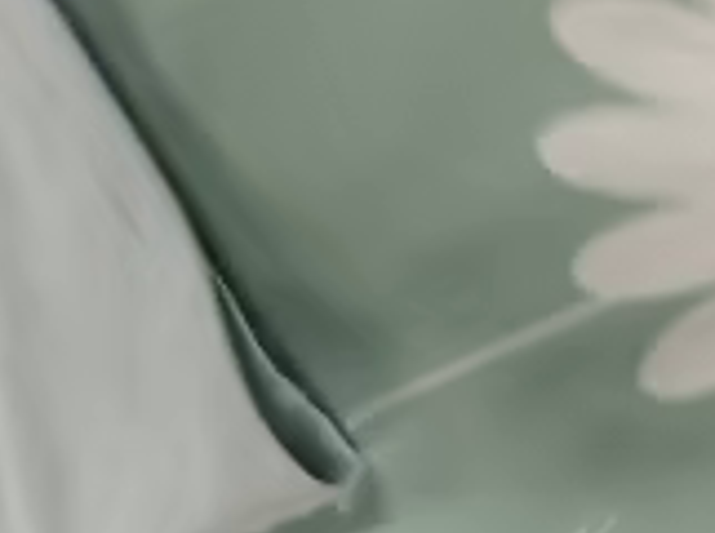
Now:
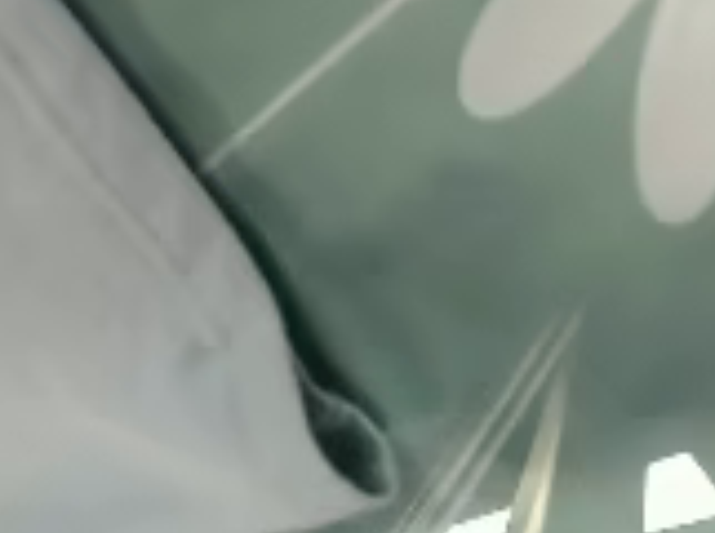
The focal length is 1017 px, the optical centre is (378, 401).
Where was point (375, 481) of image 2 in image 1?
moved
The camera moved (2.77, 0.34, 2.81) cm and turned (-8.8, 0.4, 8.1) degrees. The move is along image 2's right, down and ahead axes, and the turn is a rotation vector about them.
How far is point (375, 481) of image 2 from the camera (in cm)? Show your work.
Match in image 1: it moved, so can't triangulate
Estimated depth ≈ 22.1 cm
